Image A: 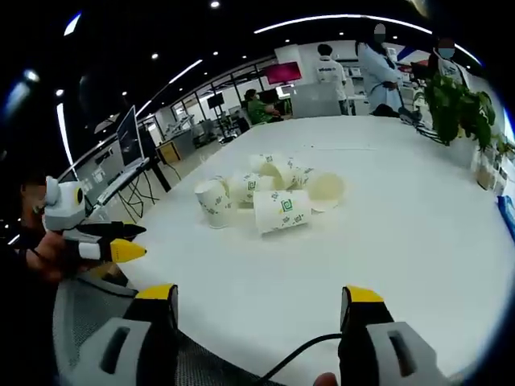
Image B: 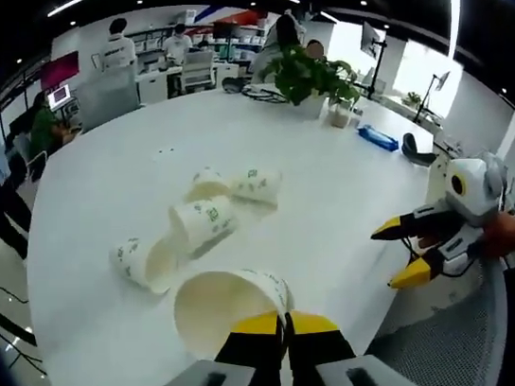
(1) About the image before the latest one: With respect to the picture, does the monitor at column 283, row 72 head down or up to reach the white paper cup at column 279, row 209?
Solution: down
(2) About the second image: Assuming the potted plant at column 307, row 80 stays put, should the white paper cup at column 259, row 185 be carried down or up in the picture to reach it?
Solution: up
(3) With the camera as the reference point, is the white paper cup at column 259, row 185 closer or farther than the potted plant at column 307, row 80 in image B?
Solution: closer
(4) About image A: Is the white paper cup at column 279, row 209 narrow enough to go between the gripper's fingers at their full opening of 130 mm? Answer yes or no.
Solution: yes
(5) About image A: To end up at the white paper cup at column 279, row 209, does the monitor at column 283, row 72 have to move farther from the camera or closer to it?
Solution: closer
